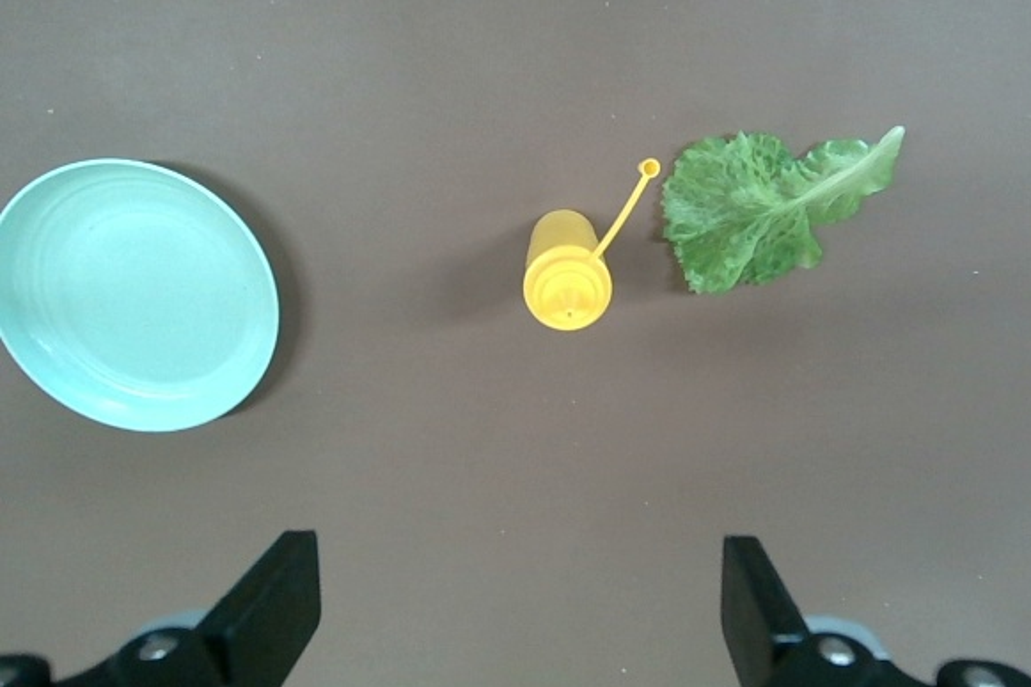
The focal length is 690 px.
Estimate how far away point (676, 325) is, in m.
0.527
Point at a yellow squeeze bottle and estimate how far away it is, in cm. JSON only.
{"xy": [565, 270], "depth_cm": 35.9}
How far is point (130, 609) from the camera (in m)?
0.576
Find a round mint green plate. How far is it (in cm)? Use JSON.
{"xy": [139, 307], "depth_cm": 49.9}
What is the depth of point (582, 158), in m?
0.490
